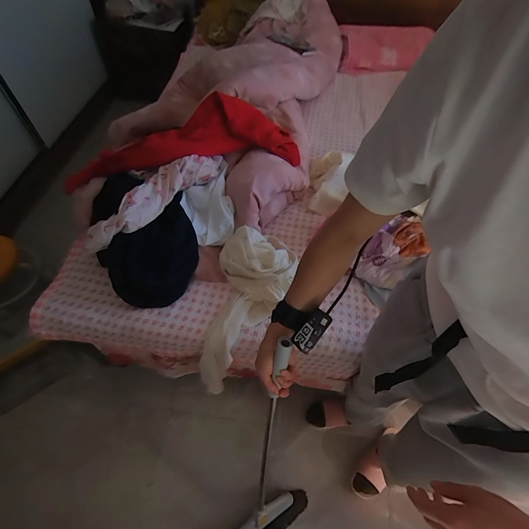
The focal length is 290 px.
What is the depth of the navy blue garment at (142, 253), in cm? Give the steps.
Edges: (137, 177), (138, 308)
Actual span ≈ 37.1 cm
Span in pixels = √((138 - 137)² + (308 - 177)²) = 131 px
Distance = focal length · actual span / span in pixels = 290 · 37.1 / 131 = 82.1 cm
